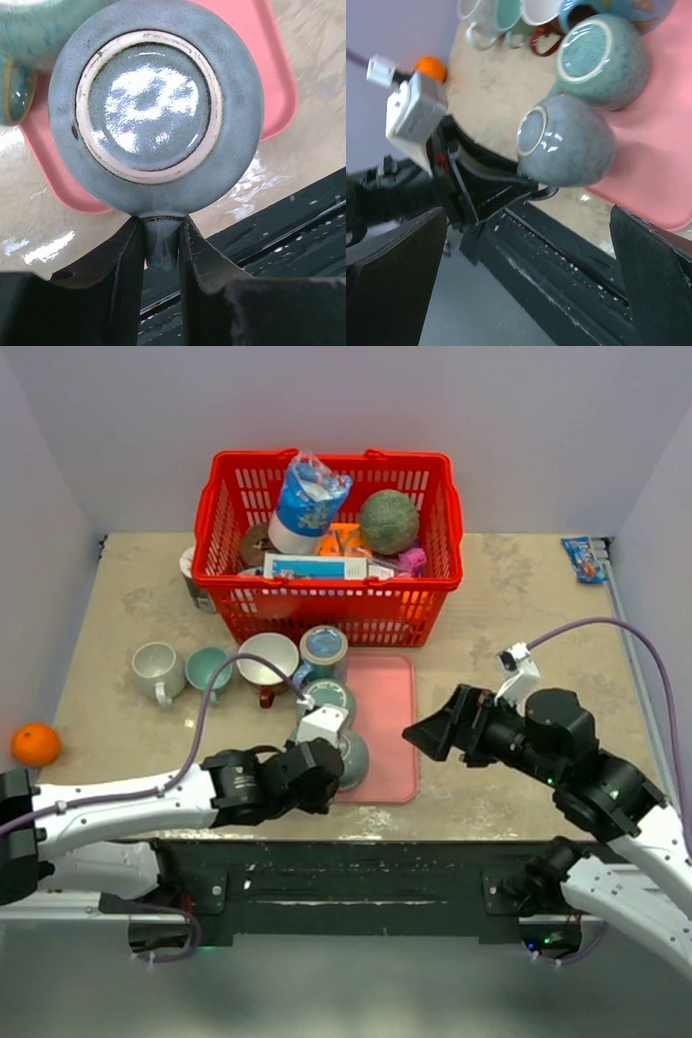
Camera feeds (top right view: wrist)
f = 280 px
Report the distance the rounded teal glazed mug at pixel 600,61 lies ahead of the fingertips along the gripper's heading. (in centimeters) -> 21.0 centimeters
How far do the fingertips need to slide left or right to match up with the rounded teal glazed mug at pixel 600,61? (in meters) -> Right by 0.077 meters
